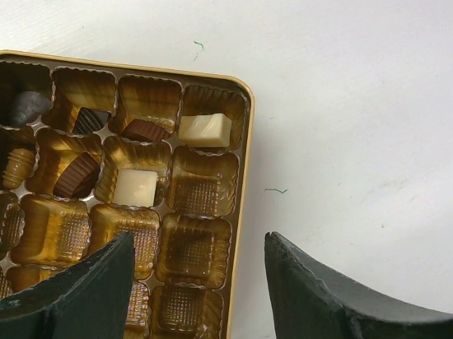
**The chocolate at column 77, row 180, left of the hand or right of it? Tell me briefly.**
Should be left.

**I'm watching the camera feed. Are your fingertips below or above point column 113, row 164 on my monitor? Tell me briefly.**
The fingertips appear below point column 113, row 164 in the picture.

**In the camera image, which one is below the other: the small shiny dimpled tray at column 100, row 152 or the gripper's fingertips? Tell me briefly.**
The gripper's fingertips appear below the small shiny dimpled tray at column 100, row 152 in the camera image.

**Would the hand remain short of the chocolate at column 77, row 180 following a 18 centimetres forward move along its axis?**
no

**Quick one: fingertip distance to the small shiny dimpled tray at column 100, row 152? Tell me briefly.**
Distance is 12.2 centimetres.

